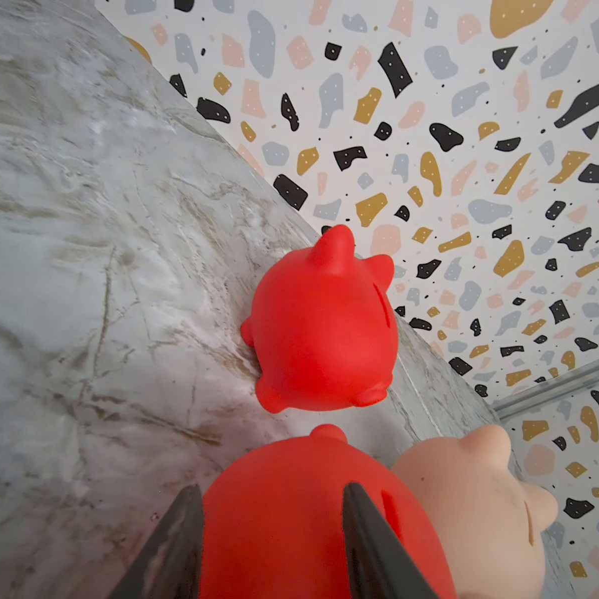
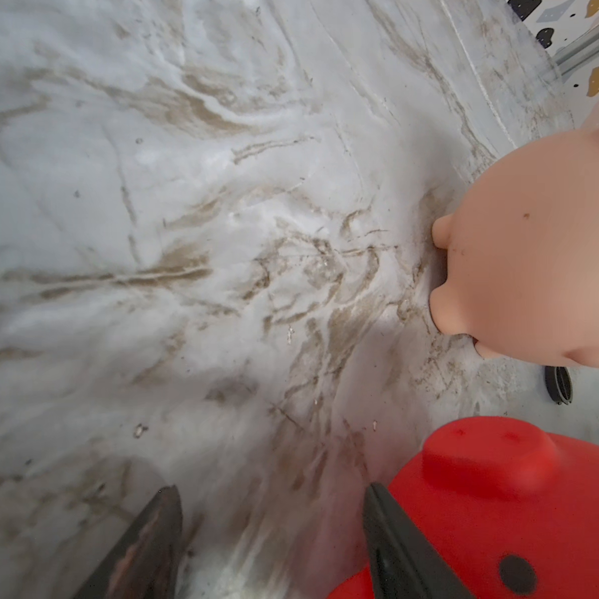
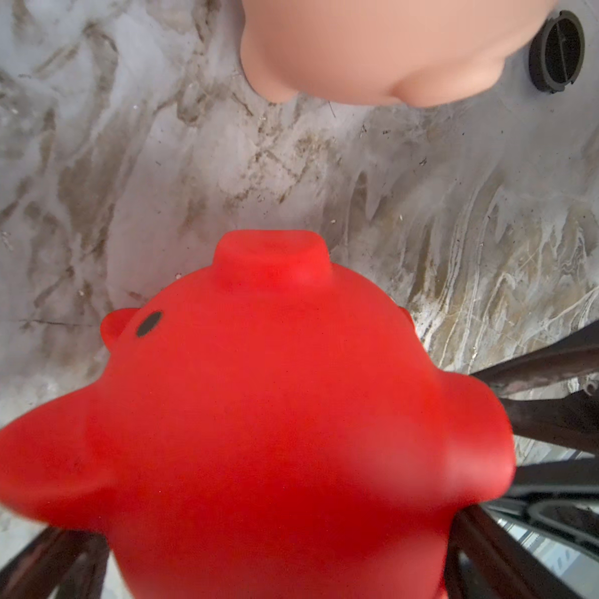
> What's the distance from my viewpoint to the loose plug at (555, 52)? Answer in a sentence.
The loose plug at (555, 52) sits 18.1 centimetres from the camera.
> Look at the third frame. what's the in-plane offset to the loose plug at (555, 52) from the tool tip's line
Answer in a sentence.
The horizontal and vertical correction to target the loose plug at (555, 52) is 15.0 centimetres to the right and 12.2 centimetres up.
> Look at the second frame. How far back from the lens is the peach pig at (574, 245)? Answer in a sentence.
The scene depth at the peach pig at (574, 245) is 14.3 centimetres.
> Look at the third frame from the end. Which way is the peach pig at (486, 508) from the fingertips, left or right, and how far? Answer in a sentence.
The lateral move that lines the hand up with the peach pig at (486, 508) is 13.4 centimetres to the right.
